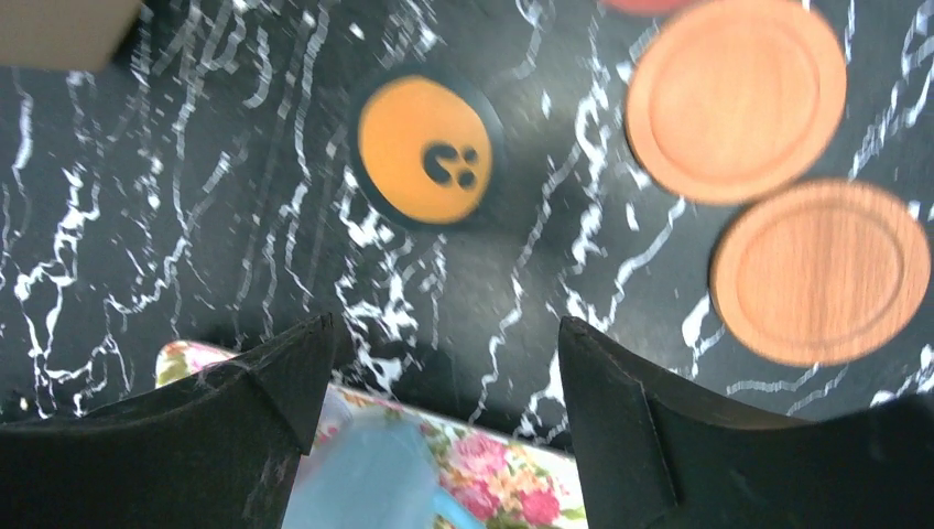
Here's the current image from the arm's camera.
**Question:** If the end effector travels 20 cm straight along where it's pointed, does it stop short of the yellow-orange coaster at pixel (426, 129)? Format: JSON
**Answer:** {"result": false}

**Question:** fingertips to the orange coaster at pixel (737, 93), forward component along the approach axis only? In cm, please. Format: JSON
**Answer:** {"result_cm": 11.0}

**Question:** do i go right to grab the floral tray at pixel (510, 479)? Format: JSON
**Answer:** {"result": true}

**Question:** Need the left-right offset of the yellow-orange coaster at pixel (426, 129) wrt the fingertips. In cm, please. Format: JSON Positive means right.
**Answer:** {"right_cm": -1.2}

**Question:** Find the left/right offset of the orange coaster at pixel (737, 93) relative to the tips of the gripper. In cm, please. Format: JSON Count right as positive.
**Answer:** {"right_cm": 12.9}

